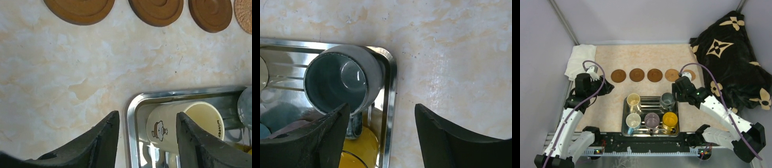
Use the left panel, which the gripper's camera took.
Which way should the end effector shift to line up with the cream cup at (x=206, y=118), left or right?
right
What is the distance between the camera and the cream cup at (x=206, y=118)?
30.9 centimetres
